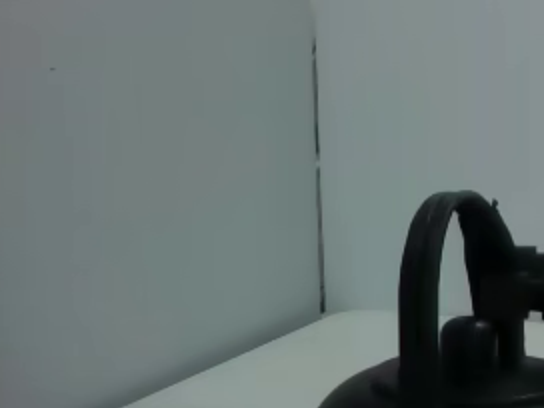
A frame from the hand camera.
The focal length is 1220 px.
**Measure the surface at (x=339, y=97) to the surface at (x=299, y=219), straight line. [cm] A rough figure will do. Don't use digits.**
ten centimetres

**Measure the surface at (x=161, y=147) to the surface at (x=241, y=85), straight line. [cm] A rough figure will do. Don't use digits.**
eleven centimetres

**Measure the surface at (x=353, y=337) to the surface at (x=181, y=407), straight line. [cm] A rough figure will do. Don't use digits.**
twenty centimetres

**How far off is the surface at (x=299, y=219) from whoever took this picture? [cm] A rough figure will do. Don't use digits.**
ninety-five centimetres

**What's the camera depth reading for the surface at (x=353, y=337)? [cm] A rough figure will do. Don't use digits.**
ninety centimetres

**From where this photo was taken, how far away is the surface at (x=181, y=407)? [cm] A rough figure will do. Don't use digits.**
seventy-five centimetres

